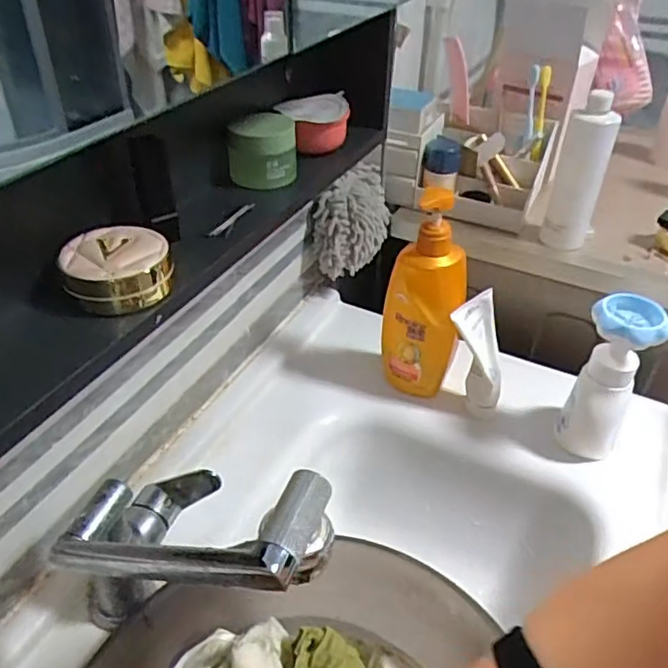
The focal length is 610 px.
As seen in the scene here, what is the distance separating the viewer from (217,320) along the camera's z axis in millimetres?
683

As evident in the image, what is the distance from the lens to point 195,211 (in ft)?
1.860

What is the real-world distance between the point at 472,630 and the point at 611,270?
506 millimetres

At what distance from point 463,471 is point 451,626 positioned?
0.244 metres

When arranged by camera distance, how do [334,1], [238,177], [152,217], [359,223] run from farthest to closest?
[334,1] → [359,223] → [238,177] → [152,217]

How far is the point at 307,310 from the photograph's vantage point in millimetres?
866

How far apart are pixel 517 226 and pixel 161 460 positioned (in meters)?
0.563

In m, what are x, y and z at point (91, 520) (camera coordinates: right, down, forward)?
(-0.174, 0.133, 0.435)

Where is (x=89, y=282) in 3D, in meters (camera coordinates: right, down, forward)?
(-0.159, -0.033, 0.396)

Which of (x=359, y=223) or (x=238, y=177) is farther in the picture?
(x=359, y=223)

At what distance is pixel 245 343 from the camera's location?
2.506 ft

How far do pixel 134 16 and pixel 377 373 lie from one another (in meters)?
2.033

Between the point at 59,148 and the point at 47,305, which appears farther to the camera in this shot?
the point at 59,148

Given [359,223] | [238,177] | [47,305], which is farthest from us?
[359,223]

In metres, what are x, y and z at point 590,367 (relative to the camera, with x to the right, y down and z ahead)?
(0.282, 0.037, 0.666)

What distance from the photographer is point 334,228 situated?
0.795 m

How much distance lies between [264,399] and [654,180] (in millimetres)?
738

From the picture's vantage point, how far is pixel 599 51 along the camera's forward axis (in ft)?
2.987

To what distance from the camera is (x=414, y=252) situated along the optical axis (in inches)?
26.16

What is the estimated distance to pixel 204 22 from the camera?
2.364 m

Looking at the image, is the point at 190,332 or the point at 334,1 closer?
the point at 190,332

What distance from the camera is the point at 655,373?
82.6 cm

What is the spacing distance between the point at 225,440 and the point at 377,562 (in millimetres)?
236
